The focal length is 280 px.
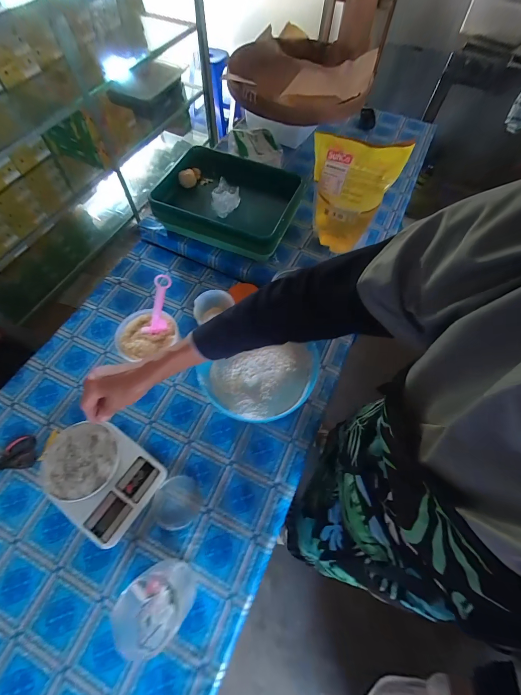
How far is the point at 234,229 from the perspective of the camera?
27.45 inches

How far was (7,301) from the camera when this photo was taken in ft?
3.926

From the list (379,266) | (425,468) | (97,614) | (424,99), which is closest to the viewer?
(425,468)

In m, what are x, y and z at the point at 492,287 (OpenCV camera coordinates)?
(0.156, -0.040, 0.191)

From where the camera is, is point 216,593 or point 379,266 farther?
point 216,593

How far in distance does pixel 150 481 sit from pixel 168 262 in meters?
0.572

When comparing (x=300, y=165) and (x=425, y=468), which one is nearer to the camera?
(x=425, y=468)

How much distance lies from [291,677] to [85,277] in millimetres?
1791

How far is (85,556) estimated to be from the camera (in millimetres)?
512

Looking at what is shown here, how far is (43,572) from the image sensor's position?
0.500m

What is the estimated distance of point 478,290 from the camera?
7.98 inches

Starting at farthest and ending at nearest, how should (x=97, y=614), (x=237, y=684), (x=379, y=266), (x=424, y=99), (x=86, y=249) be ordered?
(x=424, y=99) > (x=86, y=249) > (x=237, y=684) > (x=97, y=614) > (x=379, y=266)

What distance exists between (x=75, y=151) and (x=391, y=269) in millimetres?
1403

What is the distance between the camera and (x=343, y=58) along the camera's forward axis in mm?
991

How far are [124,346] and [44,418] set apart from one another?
24.9 centimetres

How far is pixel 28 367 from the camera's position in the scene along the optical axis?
0.670 m

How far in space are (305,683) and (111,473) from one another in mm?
1019

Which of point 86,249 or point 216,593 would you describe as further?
point 86,249

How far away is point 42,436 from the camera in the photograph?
0.602 metres

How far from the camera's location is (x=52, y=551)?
1.687 ft

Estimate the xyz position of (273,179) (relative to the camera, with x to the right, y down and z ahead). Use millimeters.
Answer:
(36, -475, 801)

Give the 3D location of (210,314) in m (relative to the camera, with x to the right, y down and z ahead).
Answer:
(-0.127, -0.082, 0.713)

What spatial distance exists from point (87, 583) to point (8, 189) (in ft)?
4.400
